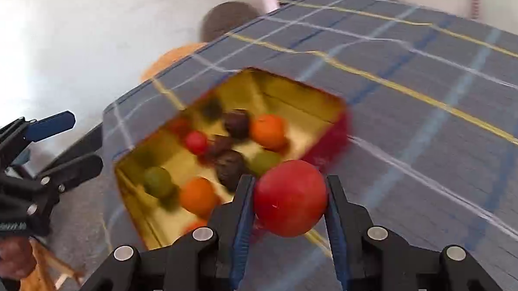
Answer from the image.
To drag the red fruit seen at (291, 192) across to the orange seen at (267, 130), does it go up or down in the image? Up
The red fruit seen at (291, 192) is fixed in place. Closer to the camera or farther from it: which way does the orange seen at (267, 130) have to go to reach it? Closer
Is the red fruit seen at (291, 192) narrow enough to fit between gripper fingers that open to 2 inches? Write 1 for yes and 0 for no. 1
